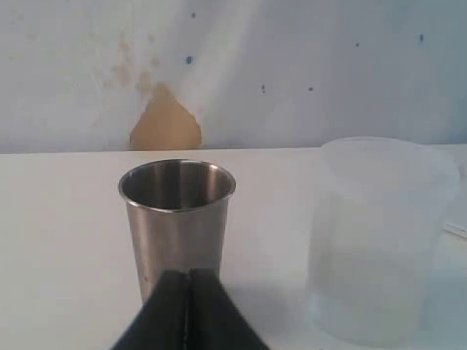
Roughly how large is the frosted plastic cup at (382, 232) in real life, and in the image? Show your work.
Actual span: about 15.6 cm
Opposite edges: (369, 344), (393, 140)
Span in pixels = sqrt((393 - 369)^2 + (344 - 140)^2) = 205 px
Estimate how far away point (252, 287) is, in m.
0.432
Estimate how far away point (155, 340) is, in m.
0.081
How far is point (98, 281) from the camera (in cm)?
44.0
